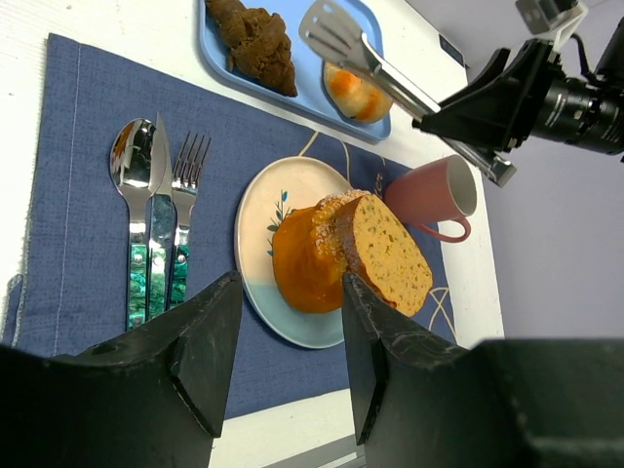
- Estimate how far the spot at pixel (199, 29) lies from the spot at pixel (204, 248) in the physical scene.
- That's roughly 218 mm.
- Estimate how far the spot at pixel (47, 312) lies from the spot at pixel (511, 232) in the physical scene.
- That's roughly 832 mm.
- Estimate how far the spot at pixel (552, 160) lies from the spot at pixel (331, 357) in the physical scene.
- That's roughly 657 mm.
- Which is closest to the camera between the spot at pixel (47, 312) and the spot at pixel (552, 160)?
- The spot at pixel (47, 312), by the look of it.
- How much distance separates the camera from the spot at pixel (511, 232)?
- Its depth is about 811 mm.
- Between the spot at pixel (331, 357) and the spot at pixel (204, 248), which is nearer the lens?
- Pretty sure it's the spot at pixel (204, 248).
- The spot at pixel (211, 207) — depth?
- 349 mm from the camera.
- What's the depth of the spot at pixel (199, 29) in this frame?
- Looks like 374 mm.
